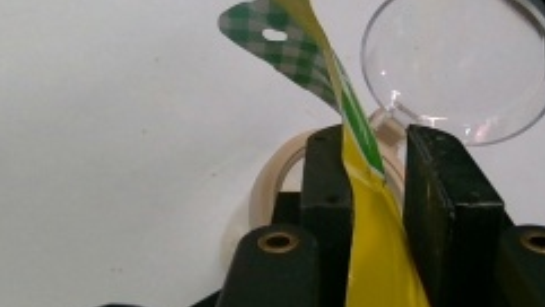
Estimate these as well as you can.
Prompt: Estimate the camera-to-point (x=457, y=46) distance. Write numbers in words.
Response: Nineteen centimetres

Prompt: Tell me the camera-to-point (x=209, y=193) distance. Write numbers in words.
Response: Thirty centimetres

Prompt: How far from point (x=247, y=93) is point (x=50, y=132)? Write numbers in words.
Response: Twelve centimetres

